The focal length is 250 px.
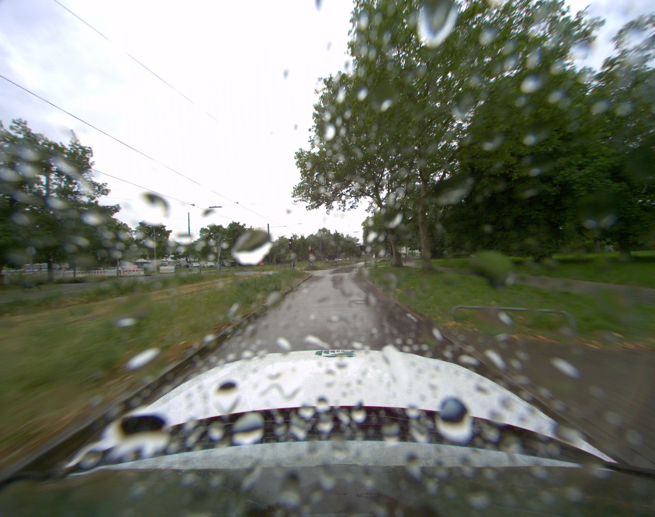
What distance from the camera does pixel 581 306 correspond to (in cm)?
564

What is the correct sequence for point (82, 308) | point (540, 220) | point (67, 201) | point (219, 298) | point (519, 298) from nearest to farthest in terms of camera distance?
1. point (519, 298)
2. point (219, 298)
3. point (82, 308)
4. point (540, 220)
5. point (67, 201)

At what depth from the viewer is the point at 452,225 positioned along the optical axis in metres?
21.3

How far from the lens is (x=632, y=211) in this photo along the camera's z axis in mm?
15596

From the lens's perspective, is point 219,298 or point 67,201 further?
point 67,201

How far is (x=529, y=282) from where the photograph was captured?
9978 mm

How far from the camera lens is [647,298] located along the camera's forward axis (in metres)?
6.38

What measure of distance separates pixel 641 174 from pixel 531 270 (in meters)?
11.8

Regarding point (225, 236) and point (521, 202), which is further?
point (225, 236)

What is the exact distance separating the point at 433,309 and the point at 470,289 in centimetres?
314

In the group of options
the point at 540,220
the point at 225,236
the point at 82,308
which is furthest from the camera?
the point at 225,236

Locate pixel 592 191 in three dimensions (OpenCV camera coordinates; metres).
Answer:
(15.82, -3.91, 14.87)

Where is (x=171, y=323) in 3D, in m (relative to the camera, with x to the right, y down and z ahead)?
(-3.21, 1.31, 4.90)

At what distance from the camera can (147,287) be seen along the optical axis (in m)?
14.4

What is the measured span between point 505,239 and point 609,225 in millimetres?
6425

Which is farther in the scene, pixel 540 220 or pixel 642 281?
pixel 540 220

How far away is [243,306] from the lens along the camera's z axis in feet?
21.0

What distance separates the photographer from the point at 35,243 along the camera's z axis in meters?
16.5

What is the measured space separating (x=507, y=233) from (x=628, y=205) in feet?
22.3

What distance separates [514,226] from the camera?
58.7 ft

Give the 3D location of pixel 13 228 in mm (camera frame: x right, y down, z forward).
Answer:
(-21368, -1920, 16423)

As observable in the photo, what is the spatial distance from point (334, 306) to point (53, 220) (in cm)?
2207

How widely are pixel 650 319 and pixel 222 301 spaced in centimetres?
993
